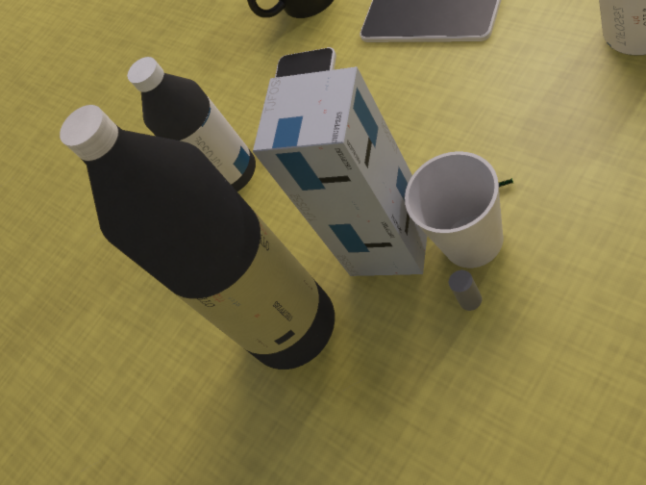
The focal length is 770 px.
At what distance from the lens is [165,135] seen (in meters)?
0.736

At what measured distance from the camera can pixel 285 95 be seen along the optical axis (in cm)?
56.6

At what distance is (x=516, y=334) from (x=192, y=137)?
0.355m

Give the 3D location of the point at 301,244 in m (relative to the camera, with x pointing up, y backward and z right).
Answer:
(-0.002, -0.755, -0.021)

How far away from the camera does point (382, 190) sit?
59.3cm

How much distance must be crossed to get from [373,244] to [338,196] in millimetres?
79

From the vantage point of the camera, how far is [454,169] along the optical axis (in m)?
0.647

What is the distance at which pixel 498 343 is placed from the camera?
62.9 cm

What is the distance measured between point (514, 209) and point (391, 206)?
0.449ft

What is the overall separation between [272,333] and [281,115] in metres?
0.183

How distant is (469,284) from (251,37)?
1.543ft

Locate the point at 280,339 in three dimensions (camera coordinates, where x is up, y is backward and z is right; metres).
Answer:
(-0.081, -0.642, -0.036)

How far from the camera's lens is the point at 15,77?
1.082m

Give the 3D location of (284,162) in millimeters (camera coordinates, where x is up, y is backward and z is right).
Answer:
(58, -557, -28)

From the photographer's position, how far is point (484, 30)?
0.788 m

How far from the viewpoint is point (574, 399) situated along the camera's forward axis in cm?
58.4

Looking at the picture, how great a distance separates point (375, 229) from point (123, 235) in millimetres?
211

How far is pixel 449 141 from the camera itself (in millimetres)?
747
